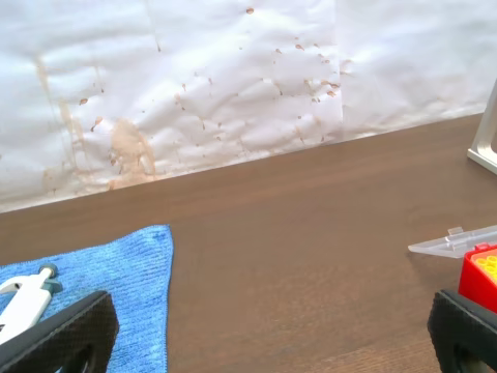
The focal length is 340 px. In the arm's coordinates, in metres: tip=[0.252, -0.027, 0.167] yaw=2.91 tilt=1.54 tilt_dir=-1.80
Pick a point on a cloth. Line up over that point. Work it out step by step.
Cloth: at (137, 280)
Going straight down, the gripper lands: below the image
Error right in the image ≈ -0.178 m
Error up in the image ≈ 0.202 m
Image right, in the arm's axes = (cos(yaw), sin(yaw)) = (cos(2.91), sin(2.91)) = (-0.973, 0.230)
Image up, in the arm's axes = (-sin(yaw), cos(yaw)) = (-0.230, -0.973)
Move = error right × image right + error up × image up = -0.178 × (-0.973, 0.230) + 0.202 × (-0.230, -0.973) = (0.127, -0.237) m
Goal = tip + move = (0.252, -0.027) + (0.127, -0.237) = (0.379, -0.264) m
Distance to move = √(0.127² + (-0.237)²) = 0.269 m
Lined up to begin with (within 0.02 m)? 0.269 ≥ 0.02, so no
